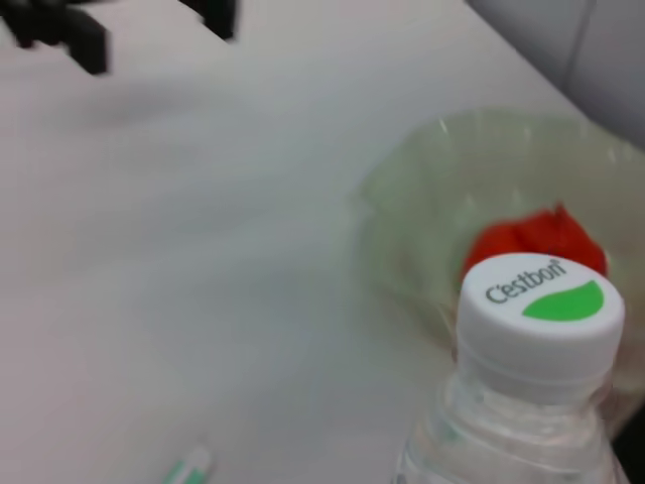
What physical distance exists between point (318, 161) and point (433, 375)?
0.654 ft

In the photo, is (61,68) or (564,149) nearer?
(564,149)

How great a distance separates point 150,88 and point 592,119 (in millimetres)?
398

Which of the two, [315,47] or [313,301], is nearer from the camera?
[313,301]

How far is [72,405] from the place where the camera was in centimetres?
34.5

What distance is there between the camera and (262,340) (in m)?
0.38

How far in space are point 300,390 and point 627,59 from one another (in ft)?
1.27

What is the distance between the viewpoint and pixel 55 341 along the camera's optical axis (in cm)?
37.2

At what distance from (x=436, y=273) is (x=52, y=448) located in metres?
0.25

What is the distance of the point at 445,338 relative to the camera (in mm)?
384

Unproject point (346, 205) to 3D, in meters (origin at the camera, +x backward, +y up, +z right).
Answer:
(-0.456, 0.029, 0.013)

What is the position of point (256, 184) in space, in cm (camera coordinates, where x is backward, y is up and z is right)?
(-46.6, 4.5, -5.6)

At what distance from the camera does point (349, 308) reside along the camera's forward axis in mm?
396

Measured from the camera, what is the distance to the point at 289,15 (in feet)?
2.03

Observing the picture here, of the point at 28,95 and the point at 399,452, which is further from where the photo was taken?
the point at 28,95

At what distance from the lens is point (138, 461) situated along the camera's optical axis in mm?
327

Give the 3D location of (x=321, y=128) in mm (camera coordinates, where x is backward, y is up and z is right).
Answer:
(-511, 96, -6)

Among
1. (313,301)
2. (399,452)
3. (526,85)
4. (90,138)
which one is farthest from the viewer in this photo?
(526,85)

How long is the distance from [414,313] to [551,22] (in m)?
0.34

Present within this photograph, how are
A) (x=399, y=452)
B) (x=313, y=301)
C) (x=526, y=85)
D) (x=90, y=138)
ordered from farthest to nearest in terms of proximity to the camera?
(x=526, y=85) > (x=90, y=138) > (x=313, y=301) > (x=399, y=452)

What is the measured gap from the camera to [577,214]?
0.44 meters

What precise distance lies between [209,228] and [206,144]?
3.55 inches

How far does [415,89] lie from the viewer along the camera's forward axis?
550 mm
